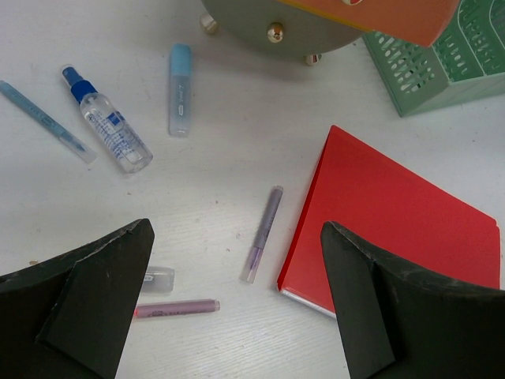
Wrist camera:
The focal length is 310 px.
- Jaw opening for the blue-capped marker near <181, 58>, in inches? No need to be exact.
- 1 inch
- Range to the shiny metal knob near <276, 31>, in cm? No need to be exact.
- 37 centimetres
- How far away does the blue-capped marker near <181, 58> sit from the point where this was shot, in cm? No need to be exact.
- 37 centimetres
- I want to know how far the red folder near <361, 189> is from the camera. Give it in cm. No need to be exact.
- 42 centimetres
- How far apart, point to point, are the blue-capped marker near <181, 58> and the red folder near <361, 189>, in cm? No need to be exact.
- 28 centimetres
